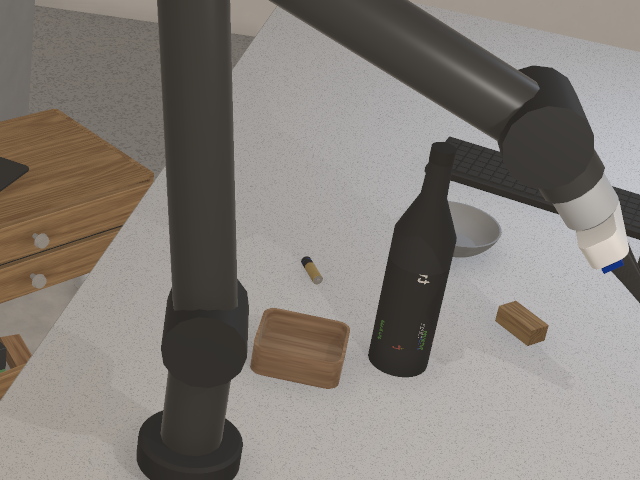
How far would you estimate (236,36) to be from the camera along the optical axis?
451.3 cm

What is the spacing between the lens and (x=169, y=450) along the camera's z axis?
1.521 metres

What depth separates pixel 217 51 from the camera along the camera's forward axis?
4.248ft

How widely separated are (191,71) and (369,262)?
0.747 meters

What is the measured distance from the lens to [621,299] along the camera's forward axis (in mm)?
2014

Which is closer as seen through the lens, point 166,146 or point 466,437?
point 166,146

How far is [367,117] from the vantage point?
241.0 centimetres

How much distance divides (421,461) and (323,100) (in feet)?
3.143

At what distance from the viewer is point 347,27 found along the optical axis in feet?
4.195

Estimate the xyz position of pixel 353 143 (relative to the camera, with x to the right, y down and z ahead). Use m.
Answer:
(0.054, -0.157, 2.315)

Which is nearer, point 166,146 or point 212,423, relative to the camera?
point 166,146

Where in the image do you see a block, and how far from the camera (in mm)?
[521,323], 1872 mm

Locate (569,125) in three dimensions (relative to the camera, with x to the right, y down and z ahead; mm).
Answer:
(230, -106, 1316)

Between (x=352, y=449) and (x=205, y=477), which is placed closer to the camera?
(x=205, y=477)

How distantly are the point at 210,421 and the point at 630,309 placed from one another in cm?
74.3

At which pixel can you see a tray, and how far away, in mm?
[300, 348], 1781 mm

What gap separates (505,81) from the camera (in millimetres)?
1320

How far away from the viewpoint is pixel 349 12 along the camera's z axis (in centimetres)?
127.1

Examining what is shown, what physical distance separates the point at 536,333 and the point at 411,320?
0.747 ft
